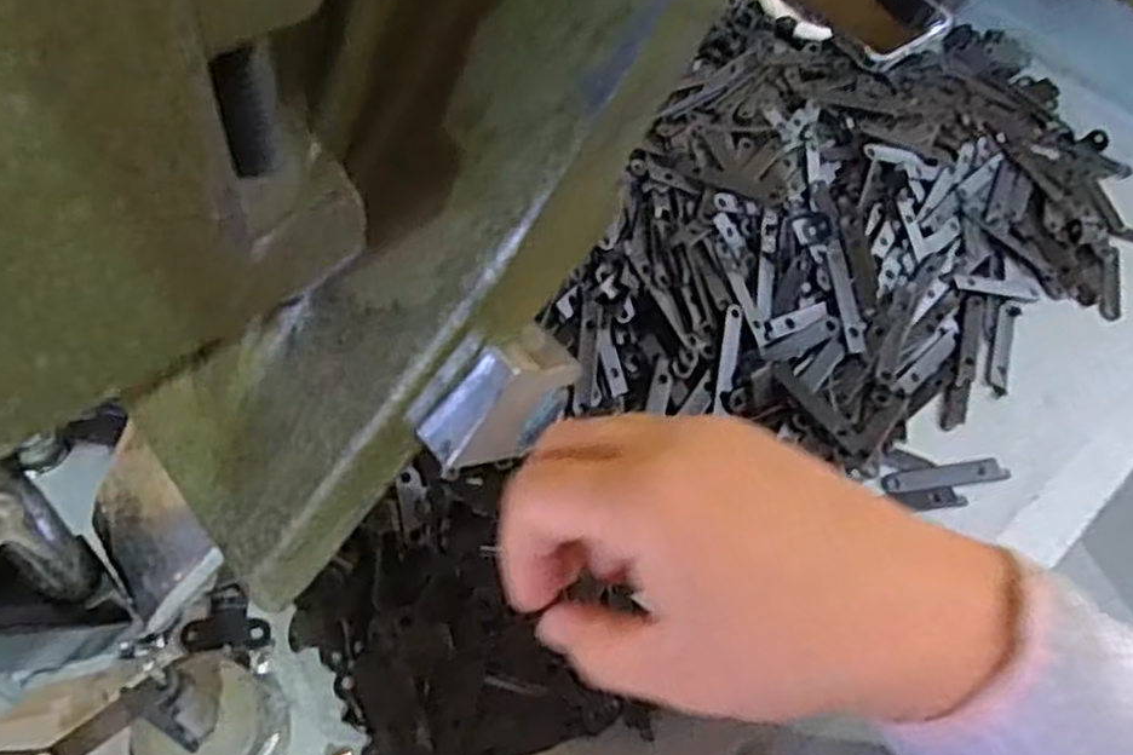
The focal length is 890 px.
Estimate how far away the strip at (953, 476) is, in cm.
36.0
